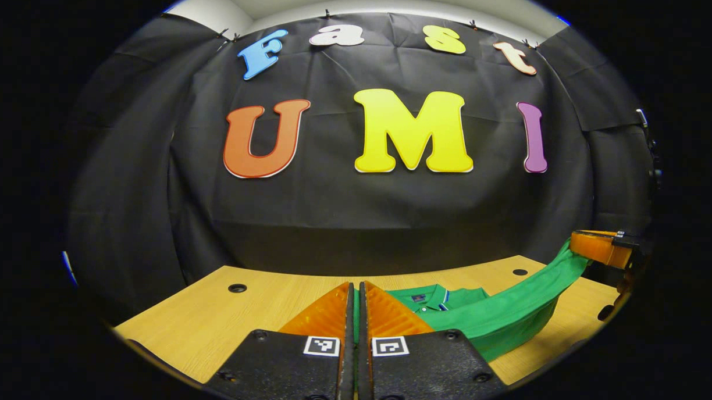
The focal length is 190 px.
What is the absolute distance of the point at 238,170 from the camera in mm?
514

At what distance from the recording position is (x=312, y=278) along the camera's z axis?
491mm

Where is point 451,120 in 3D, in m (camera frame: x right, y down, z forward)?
(0.311, -0.296, 0.502)

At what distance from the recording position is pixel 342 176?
1.678 ft

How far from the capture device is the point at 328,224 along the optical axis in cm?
50.4

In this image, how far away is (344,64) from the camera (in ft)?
1.694

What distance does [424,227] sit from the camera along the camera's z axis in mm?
507

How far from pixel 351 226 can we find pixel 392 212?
122 mm

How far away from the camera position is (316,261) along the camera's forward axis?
1.650ft

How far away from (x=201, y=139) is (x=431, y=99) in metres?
0.839

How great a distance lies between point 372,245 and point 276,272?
12.60 inches

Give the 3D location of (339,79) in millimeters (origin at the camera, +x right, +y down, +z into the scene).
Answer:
(-56, -476, 522)

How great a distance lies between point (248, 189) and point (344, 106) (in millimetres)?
420

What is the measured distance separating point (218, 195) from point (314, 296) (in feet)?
1.567

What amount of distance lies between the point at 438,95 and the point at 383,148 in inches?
12.69

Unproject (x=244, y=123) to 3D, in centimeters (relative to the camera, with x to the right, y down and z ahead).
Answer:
(-39.5, -31.1, 52.5)

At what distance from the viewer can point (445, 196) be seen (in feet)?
1.677

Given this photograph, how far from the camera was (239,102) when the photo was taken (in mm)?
530
